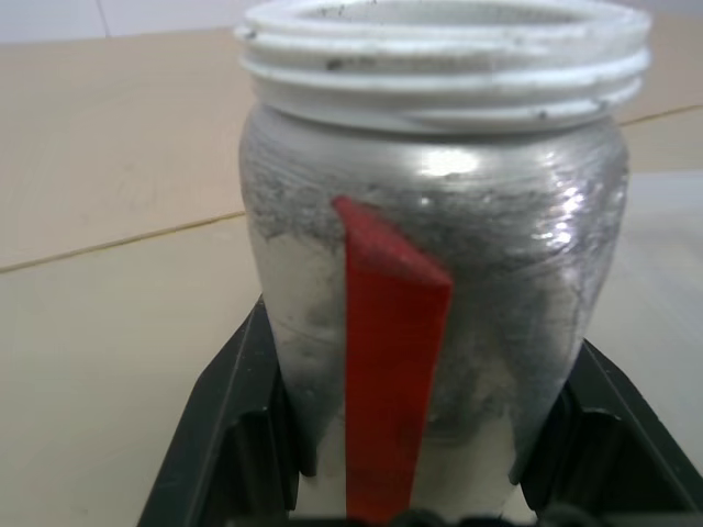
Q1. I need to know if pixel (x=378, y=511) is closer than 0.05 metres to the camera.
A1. nope

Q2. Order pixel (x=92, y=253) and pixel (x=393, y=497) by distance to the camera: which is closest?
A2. pixel (x=393, y=497)

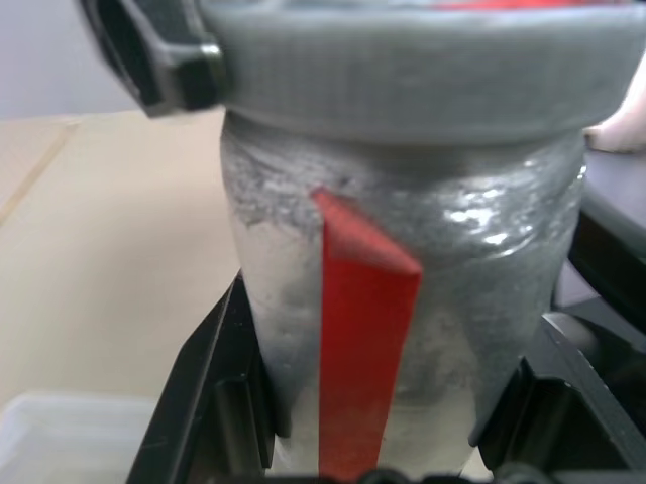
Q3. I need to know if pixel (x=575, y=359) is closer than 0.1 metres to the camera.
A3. yep

